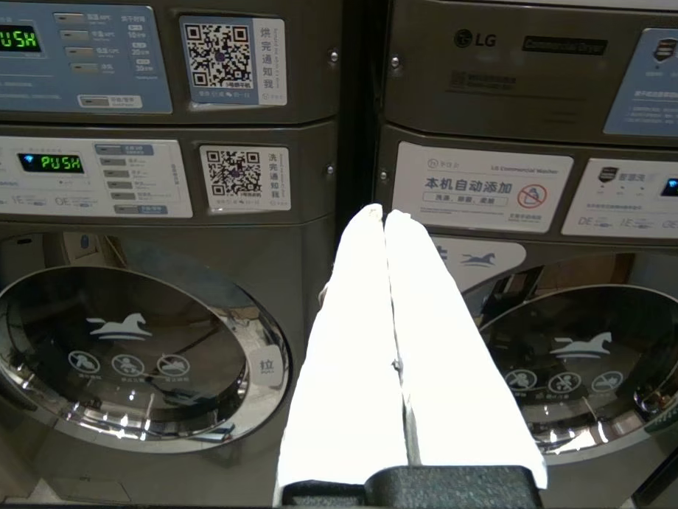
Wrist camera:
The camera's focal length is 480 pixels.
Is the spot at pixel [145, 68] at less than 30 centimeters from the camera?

No.

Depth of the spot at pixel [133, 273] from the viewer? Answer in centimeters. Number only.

68.0

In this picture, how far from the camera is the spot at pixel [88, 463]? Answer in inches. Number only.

41.2

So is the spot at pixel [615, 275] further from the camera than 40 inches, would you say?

No.

